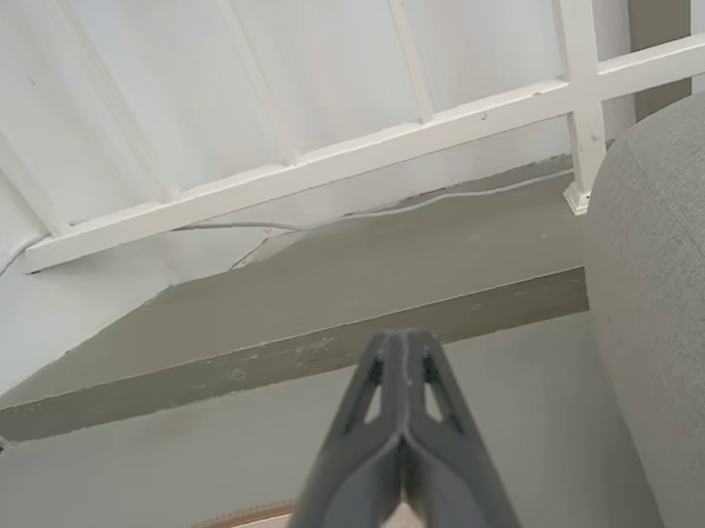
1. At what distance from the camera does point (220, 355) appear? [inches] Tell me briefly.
Somewhere near 32.6 in.
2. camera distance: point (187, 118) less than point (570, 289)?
no
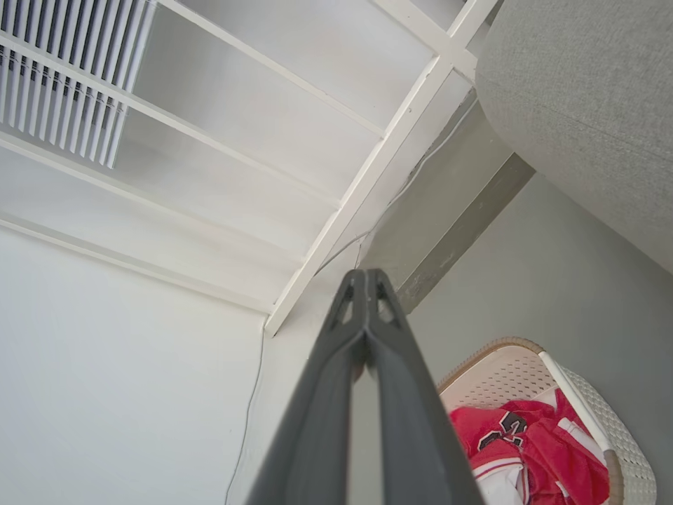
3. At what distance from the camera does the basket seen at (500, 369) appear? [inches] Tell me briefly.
Somewhere near 17.6 in.
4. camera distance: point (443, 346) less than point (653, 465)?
no
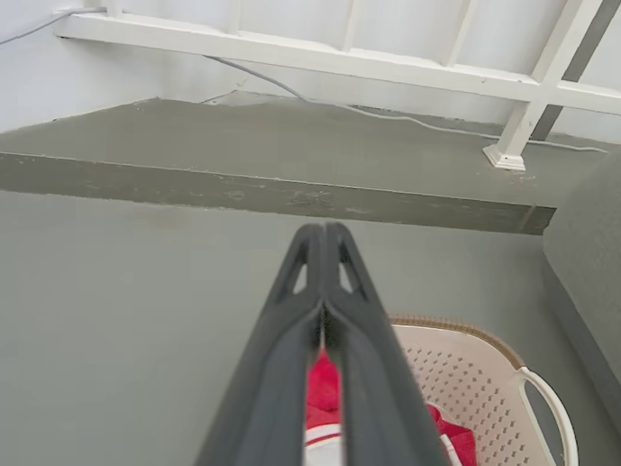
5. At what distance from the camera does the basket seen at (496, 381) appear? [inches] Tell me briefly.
Somewhere near 19.4 in.
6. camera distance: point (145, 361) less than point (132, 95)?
yes
